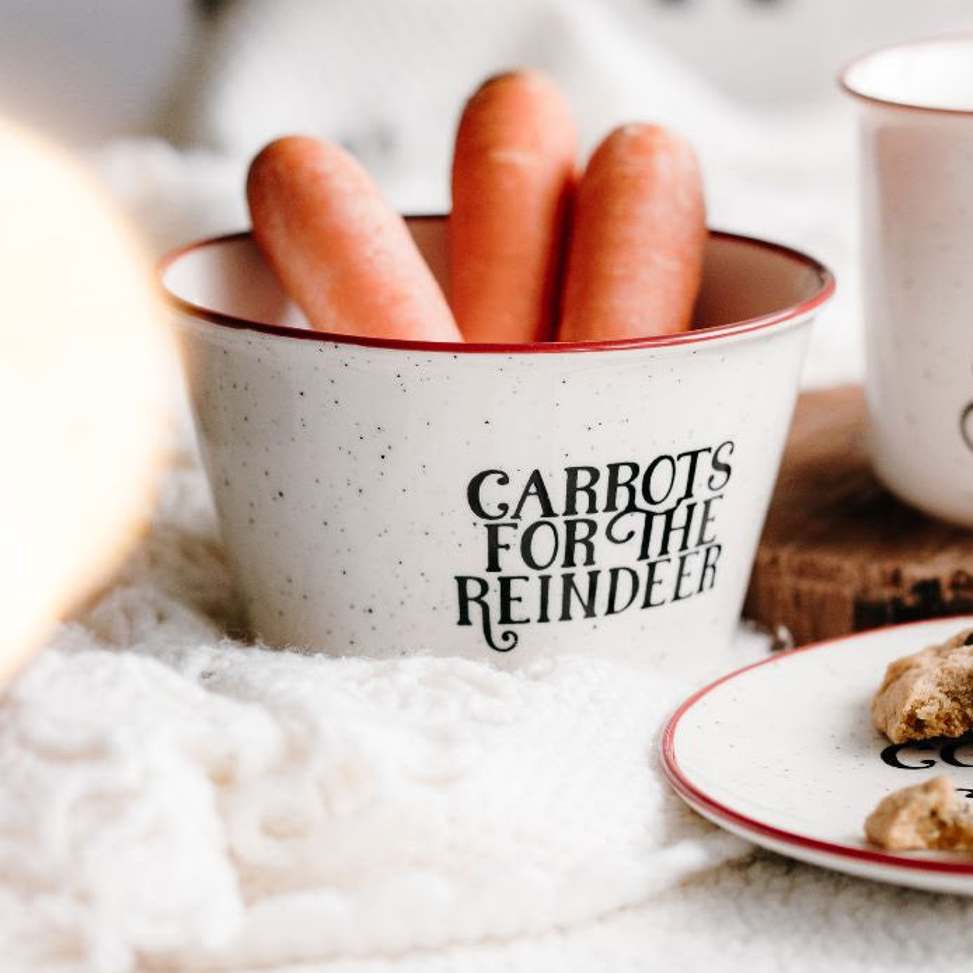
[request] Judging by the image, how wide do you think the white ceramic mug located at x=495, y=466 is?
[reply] The white ceramic mug located at x=495, y=466: about 9.5 centimetres.
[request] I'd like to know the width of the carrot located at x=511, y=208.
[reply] 2.1 centimetres
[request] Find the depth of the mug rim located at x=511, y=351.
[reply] The camera is 47.6 centimetres from the mug rim located at x=511, y=351.
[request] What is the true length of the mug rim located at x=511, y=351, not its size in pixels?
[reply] 11.3 centimetres or so.
